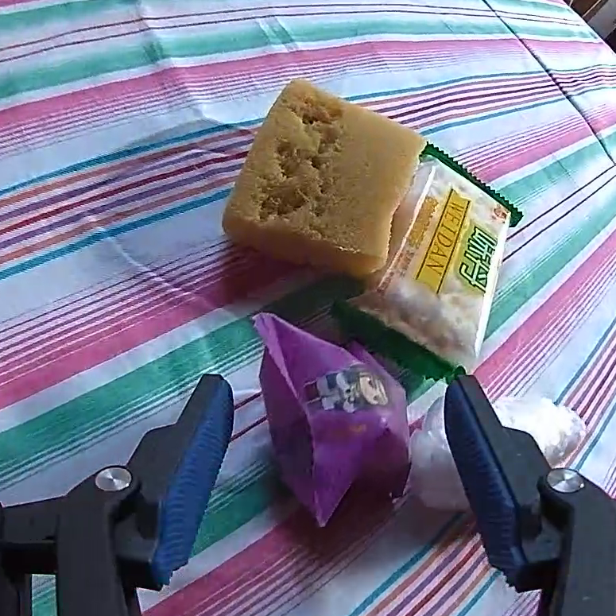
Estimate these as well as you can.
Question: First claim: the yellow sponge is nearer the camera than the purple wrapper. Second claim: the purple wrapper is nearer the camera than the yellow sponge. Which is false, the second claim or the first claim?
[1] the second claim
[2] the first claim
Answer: [2]

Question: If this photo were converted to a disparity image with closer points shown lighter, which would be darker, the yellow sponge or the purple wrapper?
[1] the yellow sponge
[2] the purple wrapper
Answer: [1]

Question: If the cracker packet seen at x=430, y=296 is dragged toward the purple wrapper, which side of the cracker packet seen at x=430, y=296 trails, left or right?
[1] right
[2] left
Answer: [1]

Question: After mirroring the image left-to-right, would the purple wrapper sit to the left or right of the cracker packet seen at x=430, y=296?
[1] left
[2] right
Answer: [2]

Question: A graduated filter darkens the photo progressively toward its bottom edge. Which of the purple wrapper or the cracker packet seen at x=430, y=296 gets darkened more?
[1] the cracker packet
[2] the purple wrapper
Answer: [2]

